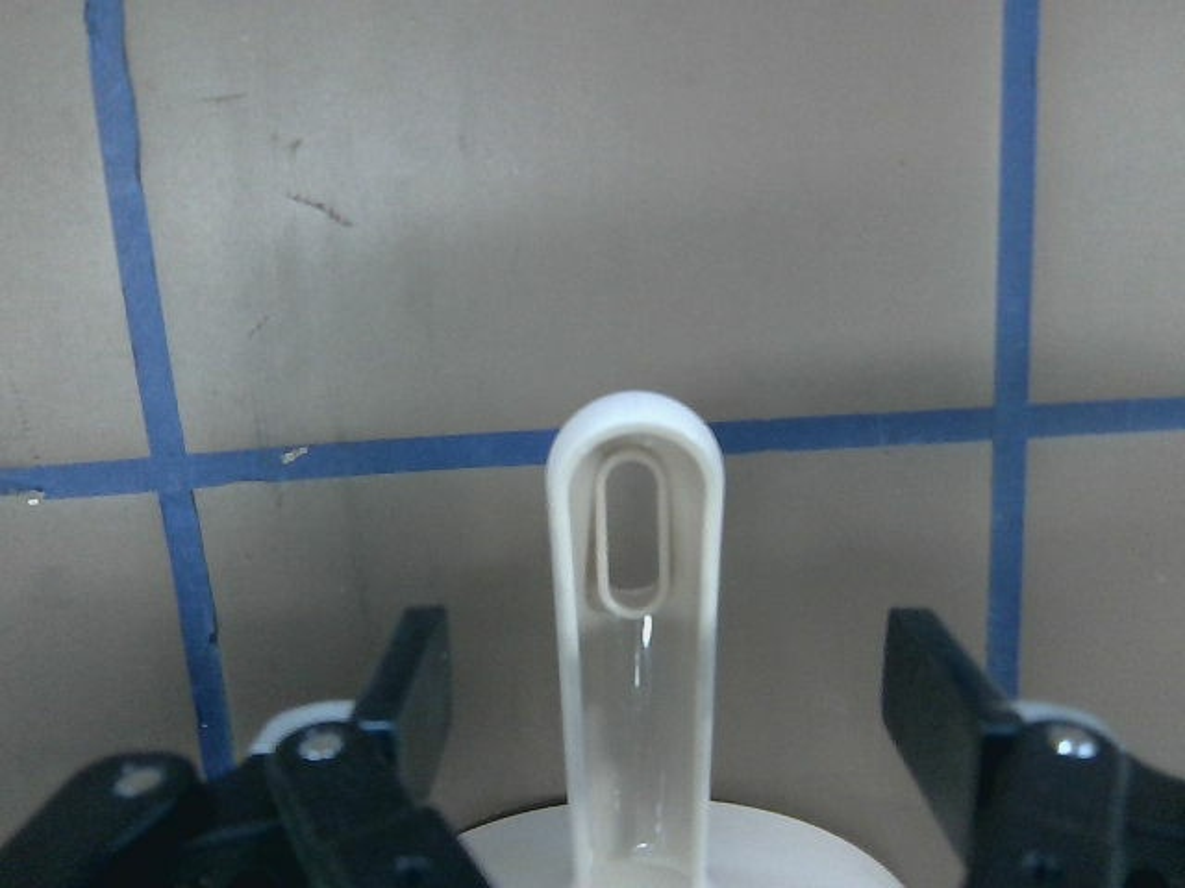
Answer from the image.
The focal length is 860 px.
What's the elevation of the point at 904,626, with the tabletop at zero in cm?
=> 10.1 centimeters.
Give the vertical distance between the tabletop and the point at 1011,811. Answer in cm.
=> 15.2 centimeters.
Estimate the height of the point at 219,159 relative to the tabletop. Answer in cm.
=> 0.0 centimeters.
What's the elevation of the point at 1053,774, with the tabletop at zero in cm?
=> 14.7 centimeters.
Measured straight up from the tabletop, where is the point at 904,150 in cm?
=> 0.0 centimeters.
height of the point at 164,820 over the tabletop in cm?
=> 14.9 centimeters.
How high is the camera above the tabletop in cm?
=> 24.0 centimeters.
